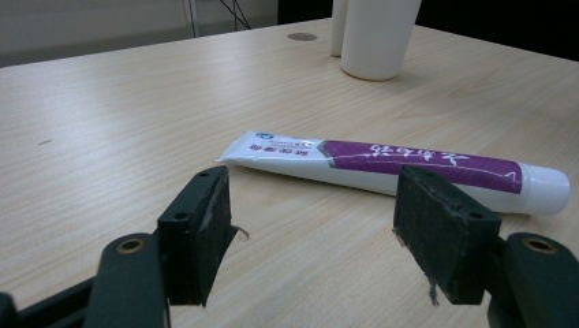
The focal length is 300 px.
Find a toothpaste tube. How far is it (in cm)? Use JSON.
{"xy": [514, 187], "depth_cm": 15.6}
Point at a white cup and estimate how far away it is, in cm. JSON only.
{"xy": [380, 19], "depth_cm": 29.1}
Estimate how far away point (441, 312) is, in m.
0.128
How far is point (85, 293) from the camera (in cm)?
6.1
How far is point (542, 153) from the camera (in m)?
0.231
